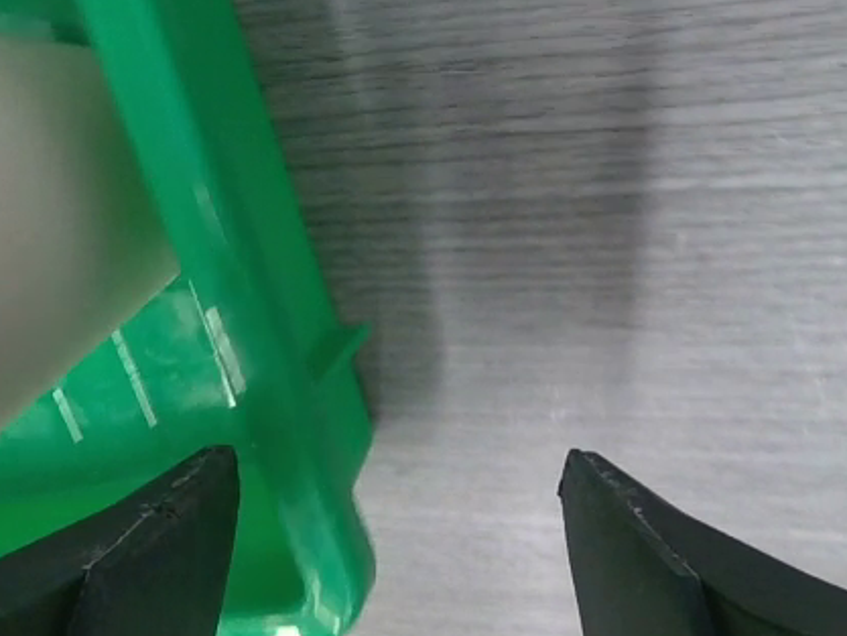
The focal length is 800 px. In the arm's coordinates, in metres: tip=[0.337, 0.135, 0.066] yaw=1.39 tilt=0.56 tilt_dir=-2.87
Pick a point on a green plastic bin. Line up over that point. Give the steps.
Green plastic bin: at (238, 358)
Spot straight below the gripper: (454, 373)
Error right in the image ≈ -0.024 m
Error up in the image ≈ 0.024 m
Image right, in the arm's axes = (cos(yaw), sin(yaw)) = (cos(1.39), sin(1.39)) = (0.180, 0.984)
Image up, in the arm's axes = (-sin(yaw), cos(yaw)) = (-0.984, 0.180)
Move = error right * image right + error up * image up = -0.024 * (0.180, 0.984) + 0.024 * (-0.984, 0.180) = (-0.028, -0.019) m
Target = tip + move = (0.337, 0.135) + (-0.028, -0.019) = (0.309, 0.116) m
Length of the move = sqrt((-0.028)^2 + (-0.019)^2) = 0.034 m
Lined up before moving (within 0.02 m)? 0.034 >= 0.02, so no
